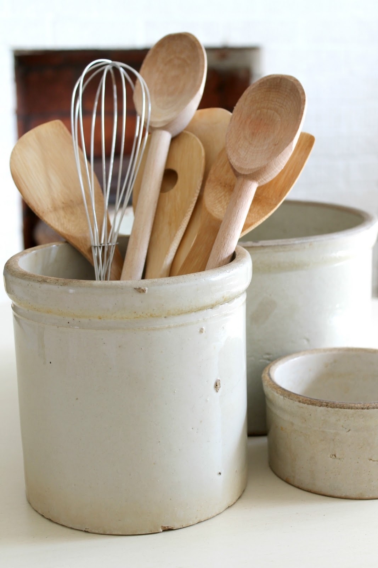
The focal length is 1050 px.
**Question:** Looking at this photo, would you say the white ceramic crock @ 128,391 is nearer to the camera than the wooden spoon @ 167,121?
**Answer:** Yes

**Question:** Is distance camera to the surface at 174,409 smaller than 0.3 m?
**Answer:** No

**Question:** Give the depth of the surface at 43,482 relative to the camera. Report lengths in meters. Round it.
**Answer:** 0.69

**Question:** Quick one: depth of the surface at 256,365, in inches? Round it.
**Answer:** 31

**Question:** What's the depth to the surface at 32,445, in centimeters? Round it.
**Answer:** 70

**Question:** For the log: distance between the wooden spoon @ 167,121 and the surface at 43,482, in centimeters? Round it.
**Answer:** 28

